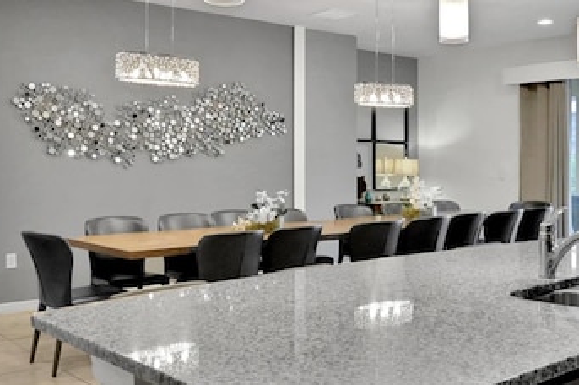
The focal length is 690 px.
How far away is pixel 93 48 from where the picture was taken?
6459mm

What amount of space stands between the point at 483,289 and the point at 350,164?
6.29m

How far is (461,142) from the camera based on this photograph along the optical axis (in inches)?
364

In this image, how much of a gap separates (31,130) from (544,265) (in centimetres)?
506

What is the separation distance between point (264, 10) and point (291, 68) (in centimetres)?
97

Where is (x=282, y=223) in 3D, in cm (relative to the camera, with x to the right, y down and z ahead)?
(-4, 24, 542)

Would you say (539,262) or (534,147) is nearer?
(539,262)

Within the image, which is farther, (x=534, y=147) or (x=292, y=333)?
(x=534, y=147)

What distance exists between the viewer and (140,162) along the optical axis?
22.1 ft

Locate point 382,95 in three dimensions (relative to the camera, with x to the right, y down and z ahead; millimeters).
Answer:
(889, -927, 6540)

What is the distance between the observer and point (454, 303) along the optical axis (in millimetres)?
1795

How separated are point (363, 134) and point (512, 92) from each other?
2.02m

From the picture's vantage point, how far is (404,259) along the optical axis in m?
2.66

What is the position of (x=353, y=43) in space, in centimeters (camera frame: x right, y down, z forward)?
(77, -179, 824)

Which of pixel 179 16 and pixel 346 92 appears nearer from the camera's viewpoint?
pixel 179 16

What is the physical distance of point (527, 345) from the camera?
4.43ft

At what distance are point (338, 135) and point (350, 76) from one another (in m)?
0.74

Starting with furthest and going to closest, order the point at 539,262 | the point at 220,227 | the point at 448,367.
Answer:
the point at 220,227 > the point at 539,262 > the point at 448,367

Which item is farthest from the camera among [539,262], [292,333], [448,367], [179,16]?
[179,16]

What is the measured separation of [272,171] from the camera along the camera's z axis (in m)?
7.65

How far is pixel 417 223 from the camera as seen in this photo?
4845 mm

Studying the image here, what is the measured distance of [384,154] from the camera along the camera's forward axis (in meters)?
9.47

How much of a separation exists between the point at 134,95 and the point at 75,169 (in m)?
0.88
